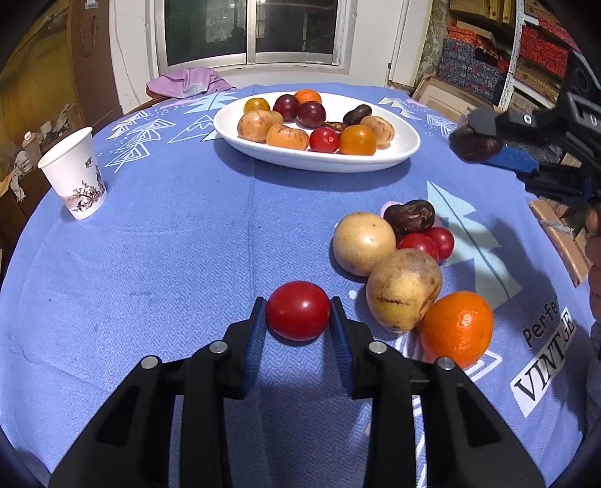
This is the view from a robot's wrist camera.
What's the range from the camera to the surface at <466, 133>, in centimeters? ~10.1 centimeters
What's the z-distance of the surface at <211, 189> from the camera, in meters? ~0.198 meters
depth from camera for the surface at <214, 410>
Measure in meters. ~0.049 meters
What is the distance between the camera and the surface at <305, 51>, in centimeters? ~105.7 centimeters
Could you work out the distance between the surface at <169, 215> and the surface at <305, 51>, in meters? ~1.496 meters
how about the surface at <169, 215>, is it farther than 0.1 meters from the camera yes
